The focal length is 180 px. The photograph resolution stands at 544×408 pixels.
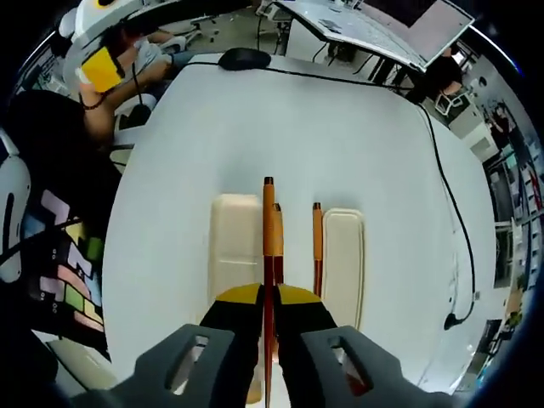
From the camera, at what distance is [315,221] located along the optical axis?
190 mm

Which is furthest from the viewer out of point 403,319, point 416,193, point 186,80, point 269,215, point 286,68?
point 286,68

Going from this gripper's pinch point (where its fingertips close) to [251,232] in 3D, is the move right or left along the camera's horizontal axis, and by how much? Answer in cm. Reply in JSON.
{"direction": "left", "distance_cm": 3.0}

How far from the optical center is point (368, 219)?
19.8 cm

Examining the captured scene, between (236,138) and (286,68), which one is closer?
(236,138)

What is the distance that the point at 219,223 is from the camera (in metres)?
0.18

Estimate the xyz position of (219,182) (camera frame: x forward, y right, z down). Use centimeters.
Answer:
(19.5, -5.6, -2.3)

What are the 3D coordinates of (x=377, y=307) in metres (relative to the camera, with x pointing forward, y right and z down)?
(0.165, 0.134, 0.130)

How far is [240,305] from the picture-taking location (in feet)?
0.26

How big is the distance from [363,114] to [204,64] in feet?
1.07

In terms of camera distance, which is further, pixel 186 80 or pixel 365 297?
pixel 186 80

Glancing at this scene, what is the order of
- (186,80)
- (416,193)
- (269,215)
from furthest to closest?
(186,80)
(416,193)
(269,215)

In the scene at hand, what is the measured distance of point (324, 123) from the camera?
0.777 ft

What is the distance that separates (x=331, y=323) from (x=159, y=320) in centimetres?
18.6

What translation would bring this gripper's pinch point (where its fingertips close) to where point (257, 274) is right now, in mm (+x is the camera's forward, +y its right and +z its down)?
(42, -23, 17)

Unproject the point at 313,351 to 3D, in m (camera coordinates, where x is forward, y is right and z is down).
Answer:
(0.045, 0.015, 0.052)

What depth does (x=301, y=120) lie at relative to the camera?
0.23m

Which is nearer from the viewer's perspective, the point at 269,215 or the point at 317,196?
the point at 269,215

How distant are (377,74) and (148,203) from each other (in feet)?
2.16

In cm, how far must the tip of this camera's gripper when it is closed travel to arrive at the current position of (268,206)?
5.5

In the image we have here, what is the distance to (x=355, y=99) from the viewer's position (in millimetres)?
269

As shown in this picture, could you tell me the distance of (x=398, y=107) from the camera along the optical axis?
0.945 ft

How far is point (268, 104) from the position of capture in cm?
23.8

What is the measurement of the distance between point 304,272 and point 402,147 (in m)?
0.28

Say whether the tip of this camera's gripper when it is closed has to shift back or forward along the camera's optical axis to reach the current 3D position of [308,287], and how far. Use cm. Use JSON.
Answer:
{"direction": "forward", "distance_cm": 4.2}

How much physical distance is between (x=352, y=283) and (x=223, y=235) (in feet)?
0.50

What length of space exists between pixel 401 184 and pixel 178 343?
0.31 meters
